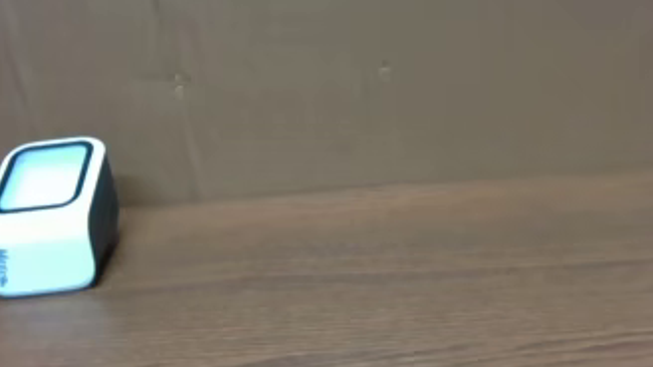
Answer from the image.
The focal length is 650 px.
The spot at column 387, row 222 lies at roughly 0.569 metres from the camera.
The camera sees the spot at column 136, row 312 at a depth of 0.476 metres.
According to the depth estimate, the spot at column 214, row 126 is 0.631 metres from the camera.
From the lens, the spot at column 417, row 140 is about 0.628 metres away.
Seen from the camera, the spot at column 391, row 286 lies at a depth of 0.472 metres.
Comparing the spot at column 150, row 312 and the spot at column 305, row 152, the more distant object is the spot at column 305, row 152.
